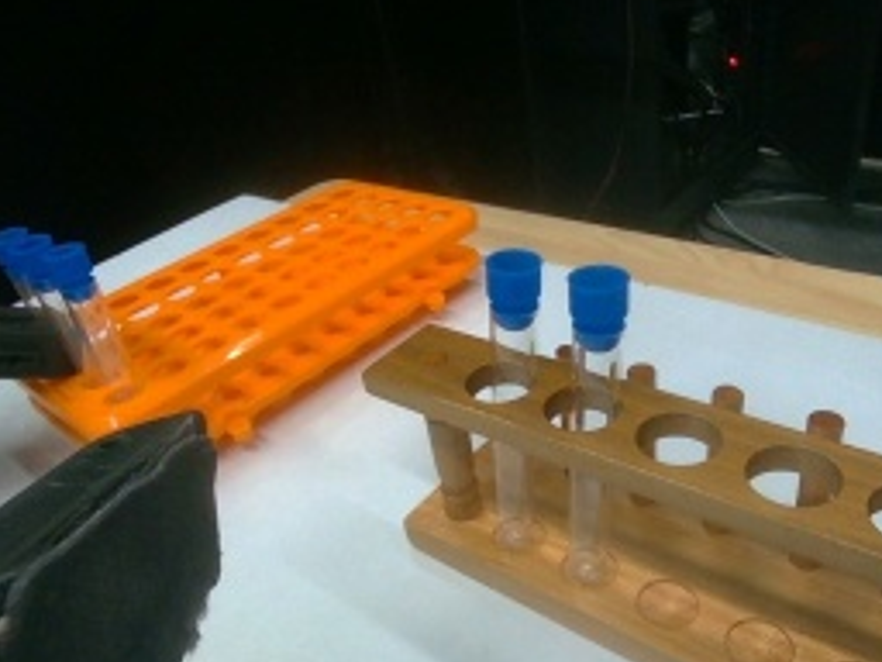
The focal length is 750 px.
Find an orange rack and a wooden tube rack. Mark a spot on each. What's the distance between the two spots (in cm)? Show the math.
Orange rack: pixel (242, 322), depth ≈ 37.0 cm
Wooden tube rack: pixel (763, 598), depth ≈ 23.8 cm
Difference in the image plane ≈ 23.5 cm
Depth difference = 37.0 - 23.8 = 13.2 cm
Distance = sqrt(difference in the image plane^2 + depth difference^2) = sqrt(23.5^2 + 13.2^2) = 27.0 cm
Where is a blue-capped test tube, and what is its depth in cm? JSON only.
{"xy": [511, 267], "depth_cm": 20.6}
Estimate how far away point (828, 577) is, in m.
0.241
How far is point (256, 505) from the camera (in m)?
0.329
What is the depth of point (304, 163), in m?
1.541
